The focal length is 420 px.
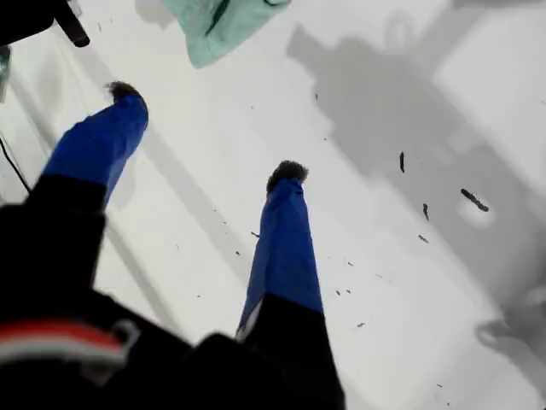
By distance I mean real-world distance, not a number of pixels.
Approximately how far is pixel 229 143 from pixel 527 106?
7.46 inches

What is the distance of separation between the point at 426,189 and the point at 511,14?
9.0 centimetres

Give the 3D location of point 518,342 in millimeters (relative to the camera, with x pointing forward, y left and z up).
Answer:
(227, -133, -74)

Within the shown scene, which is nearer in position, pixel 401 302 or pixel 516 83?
pixel 516 83

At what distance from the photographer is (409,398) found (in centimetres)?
28.3

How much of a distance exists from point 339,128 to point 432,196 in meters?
0.067

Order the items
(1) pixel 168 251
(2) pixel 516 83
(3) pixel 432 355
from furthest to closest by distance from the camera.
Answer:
(1) pixel 168 251 → (3) pixel 432 355 → (2) pixel 516 83

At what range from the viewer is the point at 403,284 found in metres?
0.260

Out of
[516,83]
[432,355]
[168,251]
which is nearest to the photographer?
[516,83]

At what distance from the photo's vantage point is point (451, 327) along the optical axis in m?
0.249

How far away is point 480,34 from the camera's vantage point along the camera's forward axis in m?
0.193

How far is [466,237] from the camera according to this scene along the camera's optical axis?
0.227 metres

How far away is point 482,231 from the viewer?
22.1 centimetres

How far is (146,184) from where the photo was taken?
1.296 feet

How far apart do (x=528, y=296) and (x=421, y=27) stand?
147 millimetres

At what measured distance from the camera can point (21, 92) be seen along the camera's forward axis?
0.510 meters

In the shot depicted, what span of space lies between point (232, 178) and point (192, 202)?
58mm

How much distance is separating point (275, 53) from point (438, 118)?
0.353 ft

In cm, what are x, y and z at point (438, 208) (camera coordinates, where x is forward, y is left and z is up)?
(23.1, -9.2, -0.2)

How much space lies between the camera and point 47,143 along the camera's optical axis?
0.505m

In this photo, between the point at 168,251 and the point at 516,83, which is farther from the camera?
the point at 168,251

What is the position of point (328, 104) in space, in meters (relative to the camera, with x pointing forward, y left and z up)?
(0.252, -0.035, 0.060)
